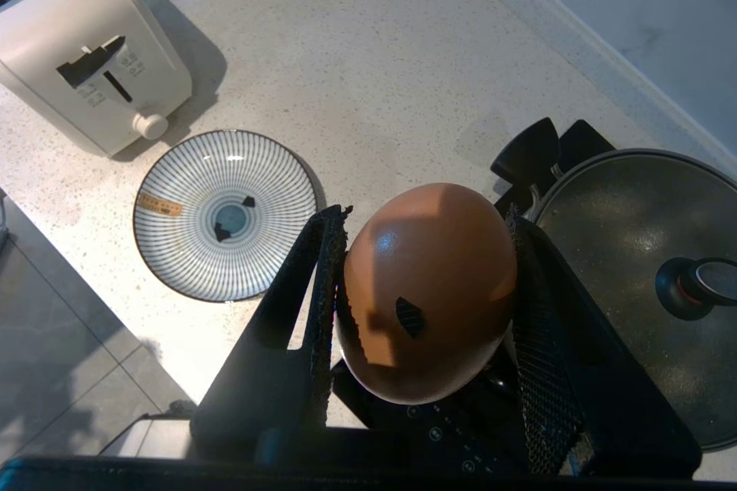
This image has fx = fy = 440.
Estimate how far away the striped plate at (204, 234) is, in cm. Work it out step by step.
True size: about 17.9 cm
Edges: (171, 288), (266, 137)
Apparent size = sqrt((266 - 171)^2 + (288 - 137)^2) = 178 px
Depth = focal length * true size / apparent size = 440 * 17.9 / 178 = 44.2 cm
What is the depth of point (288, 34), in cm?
51.4
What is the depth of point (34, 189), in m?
0.454
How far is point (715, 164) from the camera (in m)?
0.491
